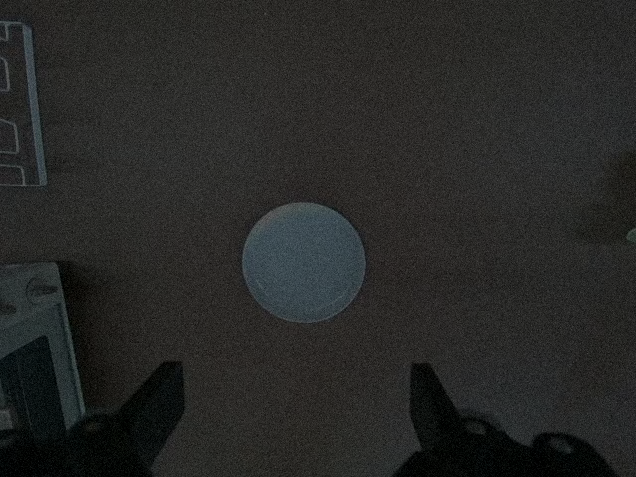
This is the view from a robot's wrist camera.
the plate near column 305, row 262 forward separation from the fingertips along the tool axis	16.9 in.
